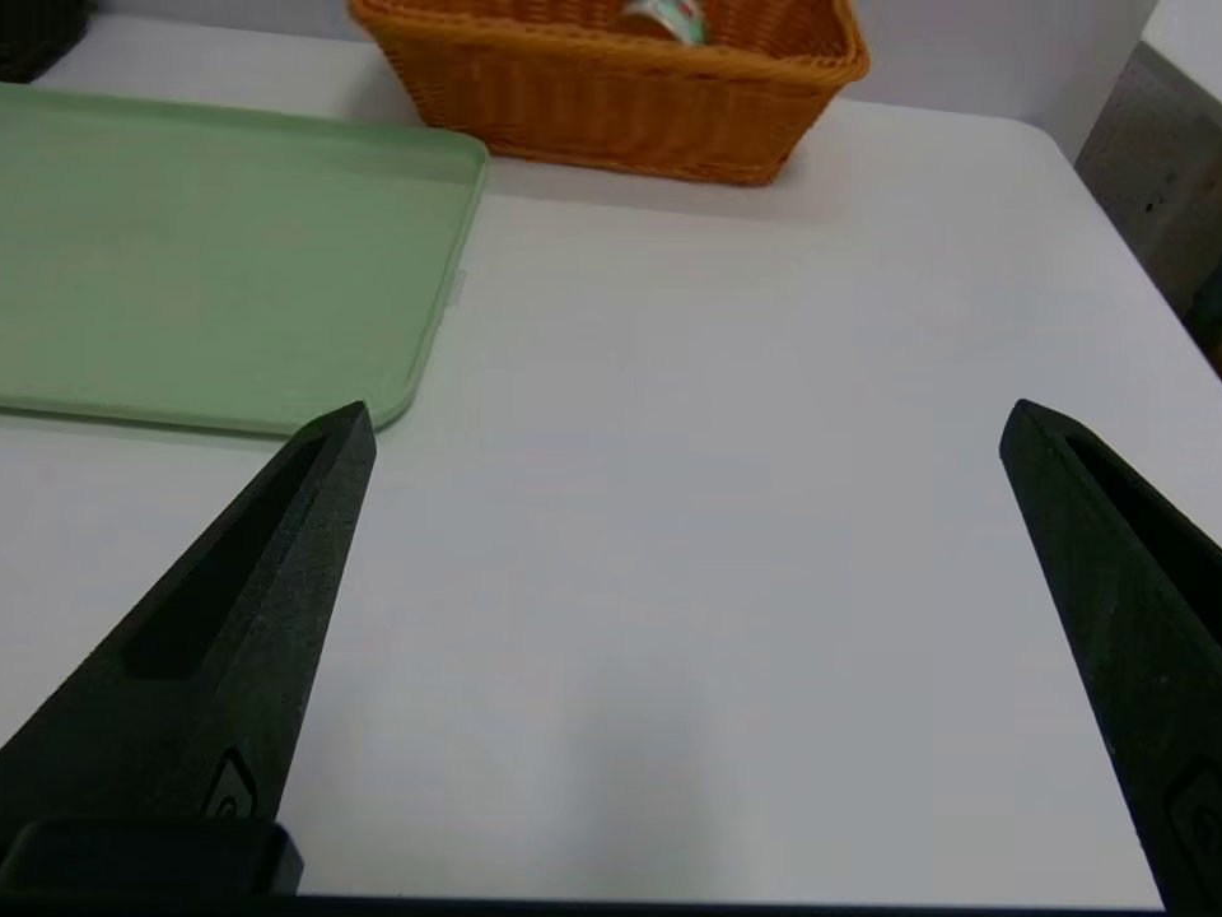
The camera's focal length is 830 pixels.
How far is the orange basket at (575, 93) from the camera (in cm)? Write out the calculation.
Actual span ≈ 24.6 cm
Opposite edges: (409, 92), (836, 92)
Apparent span = 836 - 409 = 427 px
Distance from the camera = focal length * actual span / apparent span = 830 * 24.6 / 427 = 47.8 cm
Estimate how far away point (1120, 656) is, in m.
0.089
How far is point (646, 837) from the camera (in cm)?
24.1
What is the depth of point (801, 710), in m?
0.274
